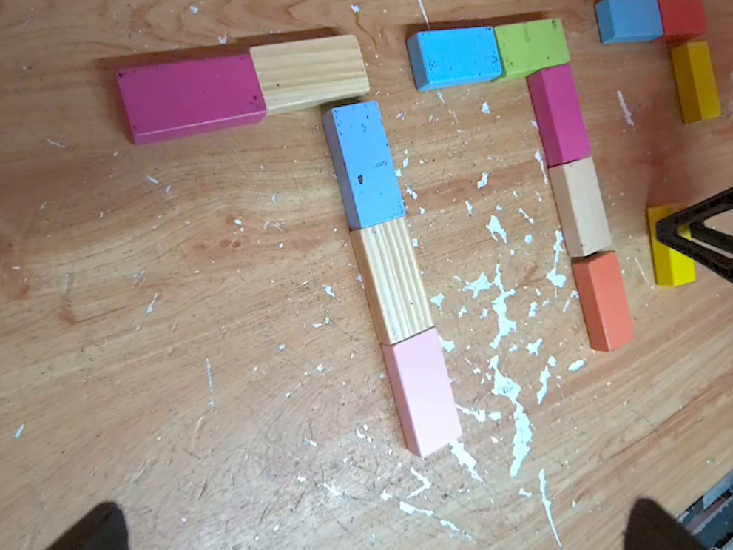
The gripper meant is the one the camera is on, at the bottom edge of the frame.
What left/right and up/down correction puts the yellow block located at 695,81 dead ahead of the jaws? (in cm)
right 26.1cm, up 1.6cm
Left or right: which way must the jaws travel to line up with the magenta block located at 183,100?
left
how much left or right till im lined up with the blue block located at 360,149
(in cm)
left 0.7cm
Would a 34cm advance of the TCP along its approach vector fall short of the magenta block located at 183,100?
nope
